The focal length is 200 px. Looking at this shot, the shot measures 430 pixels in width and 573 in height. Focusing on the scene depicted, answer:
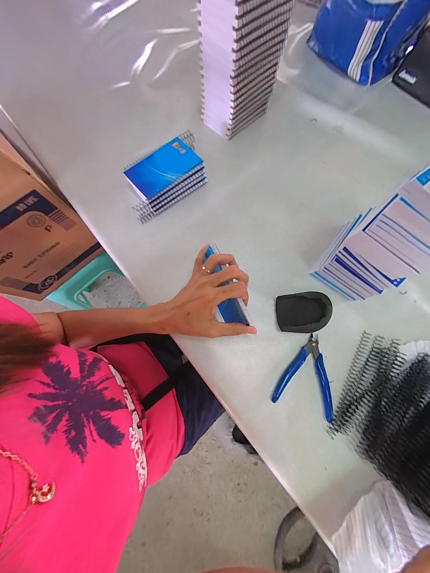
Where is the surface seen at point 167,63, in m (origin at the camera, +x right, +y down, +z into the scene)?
(-0.115, -0.545, 0.481)

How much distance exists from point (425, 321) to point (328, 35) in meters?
0.650

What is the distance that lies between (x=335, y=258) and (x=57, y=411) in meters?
0.397

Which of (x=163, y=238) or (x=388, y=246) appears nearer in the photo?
(x=388, y=246)

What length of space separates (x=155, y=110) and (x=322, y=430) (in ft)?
2.286

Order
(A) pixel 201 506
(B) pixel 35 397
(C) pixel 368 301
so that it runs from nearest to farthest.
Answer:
(B) pixel 35 397 → (C) pixel 368 301 → (A) pixel 201 506

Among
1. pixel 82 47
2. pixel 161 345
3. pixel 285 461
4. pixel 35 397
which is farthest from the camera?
pixel 82 47

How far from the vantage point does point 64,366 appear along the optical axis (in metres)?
0.231

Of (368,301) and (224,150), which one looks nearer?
(368,301)

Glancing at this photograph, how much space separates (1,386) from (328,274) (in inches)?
16.25

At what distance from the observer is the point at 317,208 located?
393 mm

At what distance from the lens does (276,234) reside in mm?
377

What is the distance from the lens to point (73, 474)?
17.6cm

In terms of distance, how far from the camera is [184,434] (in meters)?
0.423

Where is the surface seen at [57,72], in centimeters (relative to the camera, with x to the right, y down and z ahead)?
(-51.0, -69.1, 63.4)

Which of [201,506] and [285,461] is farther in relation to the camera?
[201,506]

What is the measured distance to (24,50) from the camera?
614mm

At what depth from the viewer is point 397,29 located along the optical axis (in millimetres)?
386

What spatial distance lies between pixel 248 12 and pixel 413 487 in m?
0.637

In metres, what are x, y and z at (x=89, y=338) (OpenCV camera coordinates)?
(-0.208, 0.086, 0.326)

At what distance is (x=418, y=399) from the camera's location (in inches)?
10.90

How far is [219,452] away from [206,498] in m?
0.182

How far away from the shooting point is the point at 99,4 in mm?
530
